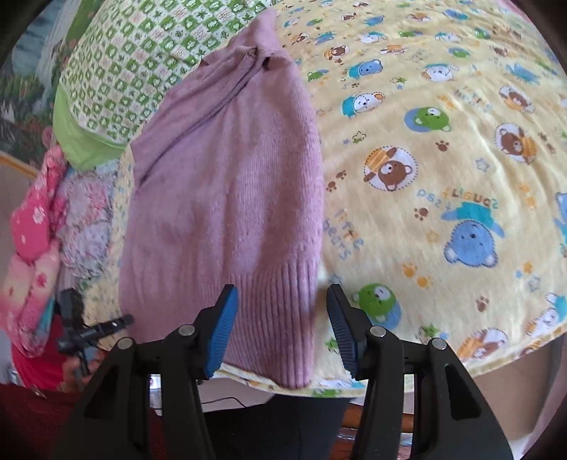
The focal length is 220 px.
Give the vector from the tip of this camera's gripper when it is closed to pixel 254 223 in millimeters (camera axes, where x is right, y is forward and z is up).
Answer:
(-20, 22, 45)

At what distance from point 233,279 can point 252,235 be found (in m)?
0.035

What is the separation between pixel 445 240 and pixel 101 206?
890 mm

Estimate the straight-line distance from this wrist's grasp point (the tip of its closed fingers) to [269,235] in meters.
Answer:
0.039

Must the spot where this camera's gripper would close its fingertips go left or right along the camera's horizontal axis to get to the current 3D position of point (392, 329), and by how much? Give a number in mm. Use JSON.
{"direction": "right", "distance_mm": 56}

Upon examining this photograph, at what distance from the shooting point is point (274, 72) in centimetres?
22.1

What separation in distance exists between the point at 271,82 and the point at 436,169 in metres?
0.211

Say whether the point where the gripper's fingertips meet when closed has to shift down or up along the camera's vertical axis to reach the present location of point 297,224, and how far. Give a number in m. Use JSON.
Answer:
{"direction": "up", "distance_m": 0.043}

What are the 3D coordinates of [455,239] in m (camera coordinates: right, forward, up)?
(0.084, 0.082, -0.002)

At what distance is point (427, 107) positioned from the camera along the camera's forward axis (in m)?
0.101

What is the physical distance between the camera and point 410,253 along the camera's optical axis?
9.7 cm

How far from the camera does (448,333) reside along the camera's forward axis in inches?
2.96

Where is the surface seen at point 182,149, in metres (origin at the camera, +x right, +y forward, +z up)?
(-0.171, 0.328, 0.148)

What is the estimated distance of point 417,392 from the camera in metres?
0.055

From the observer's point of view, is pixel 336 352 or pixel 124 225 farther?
pixel 124 225

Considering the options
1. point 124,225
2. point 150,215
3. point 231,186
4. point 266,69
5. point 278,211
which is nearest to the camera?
point 278,211

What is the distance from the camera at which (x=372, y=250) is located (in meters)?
0.110

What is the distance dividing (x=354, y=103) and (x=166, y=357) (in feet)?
0.629

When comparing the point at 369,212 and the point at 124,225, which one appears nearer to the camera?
the point at 369,212

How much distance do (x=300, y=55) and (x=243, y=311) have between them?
11.98 inches

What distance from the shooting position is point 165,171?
0.345m

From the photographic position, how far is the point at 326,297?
0.120 meters

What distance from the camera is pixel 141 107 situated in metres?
0.491

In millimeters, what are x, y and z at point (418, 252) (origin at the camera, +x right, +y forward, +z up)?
(68, 94, -9)

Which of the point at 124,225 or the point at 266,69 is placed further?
the point at 124,225

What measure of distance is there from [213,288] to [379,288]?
12.8cm

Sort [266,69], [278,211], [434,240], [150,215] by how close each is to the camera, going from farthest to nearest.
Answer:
[150,215]
[266,69]
[278,211]
[434,240]
